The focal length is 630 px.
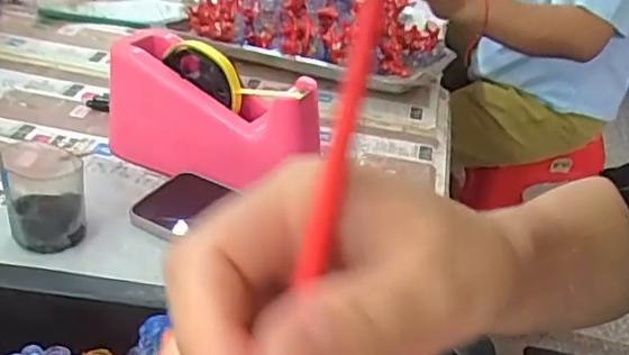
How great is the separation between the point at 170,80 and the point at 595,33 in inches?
25.21

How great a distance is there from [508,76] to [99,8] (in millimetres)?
724

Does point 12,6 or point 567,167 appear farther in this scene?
point 567,167

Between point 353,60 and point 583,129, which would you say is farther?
point 583,129

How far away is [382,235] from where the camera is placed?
0.146 metres

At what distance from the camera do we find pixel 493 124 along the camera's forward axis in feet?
3.793

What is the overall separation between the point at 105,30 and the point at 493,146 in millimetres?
706

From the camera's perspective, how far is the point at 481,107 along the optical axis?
45.72 inches

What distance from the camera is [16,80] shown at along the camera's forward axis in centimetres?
71.3

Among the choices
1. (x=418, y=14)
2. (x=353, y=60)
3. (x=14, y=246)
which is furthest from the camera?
(x=418, y=14)

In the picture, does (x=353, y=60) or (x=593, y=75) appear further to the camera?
(x=593, y=75)

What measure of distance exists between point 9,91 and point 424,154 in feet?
1.489

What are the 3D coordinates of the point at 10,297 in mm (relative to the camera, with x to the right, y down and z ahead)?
(-150, 59, 312)

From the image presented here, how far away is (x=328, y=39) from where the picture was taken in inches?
29.33

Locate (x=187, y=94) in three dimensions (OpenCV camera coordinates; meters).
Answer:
(-0.109, -0.070, 0.539)

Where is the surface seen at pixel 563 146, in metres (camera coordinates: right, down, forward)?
(0.474, -0.059, 1.206)

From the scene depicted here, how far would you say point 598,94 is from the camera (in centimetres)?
114.2

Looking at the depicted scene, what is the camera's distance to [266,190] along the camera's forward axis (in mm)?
142

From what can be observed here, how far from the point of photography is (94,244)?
490 mm

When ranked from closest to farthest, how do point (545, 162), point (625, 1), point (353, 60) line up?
point (353, 60) → point (625, 1) → point (545, 162)

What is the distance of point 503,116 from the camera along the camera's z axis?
1162 millimetres

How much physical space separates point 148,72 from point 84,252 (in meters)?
0.167
